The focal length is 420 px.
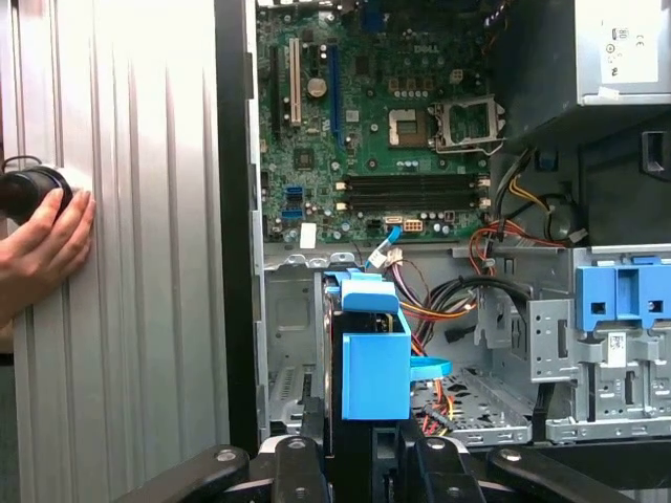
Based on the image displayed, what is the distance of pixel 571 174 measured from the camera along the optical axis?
0.456 m

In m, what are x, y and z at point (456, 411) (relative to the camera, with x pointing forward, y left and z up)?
(0.351, -0.103, -0.131)

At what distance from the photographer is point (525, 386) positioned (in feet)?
1.235

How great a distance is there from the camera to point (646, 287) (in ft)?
0.961

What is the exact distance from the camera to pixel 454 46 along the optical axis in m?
0.432

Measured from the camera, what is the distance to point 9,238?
380mm

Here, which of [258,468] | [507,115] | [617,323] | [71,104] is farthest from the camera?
[71,104]

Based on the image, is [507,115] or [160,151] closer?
[507,115]

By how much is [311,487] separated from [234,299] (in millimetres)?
203

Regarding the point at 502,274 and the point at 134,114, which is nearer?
the point at 502,274

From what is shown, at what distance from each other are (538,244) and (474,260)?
0.064m

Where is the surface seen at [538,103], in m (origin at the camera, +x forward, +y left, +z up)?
(0.354, -0.175, 0.133)

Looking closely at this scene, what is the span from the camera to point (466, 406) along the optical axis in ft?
1.190

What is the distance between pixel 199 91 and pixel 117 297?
0.787 feet

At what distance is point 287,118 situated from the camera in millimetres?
422

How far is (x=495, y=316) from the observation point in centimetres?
40.4

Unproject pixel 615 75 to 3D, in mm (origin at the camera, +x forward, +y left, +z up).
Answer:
(301, -206, 133)

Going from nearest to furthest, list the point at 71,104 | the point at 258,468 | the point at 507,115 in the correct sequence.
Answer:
the point at 258,468 < the point at 507,115 < the point at 71,104

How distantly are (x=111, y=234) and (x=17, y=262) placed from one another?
0.088 metres

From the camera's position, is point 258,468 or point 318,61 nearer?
point 258,468

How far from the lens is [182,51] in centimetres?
44.4

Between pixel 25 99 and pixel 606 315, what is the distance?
1.912ft

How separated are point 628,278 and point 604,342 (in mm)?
50
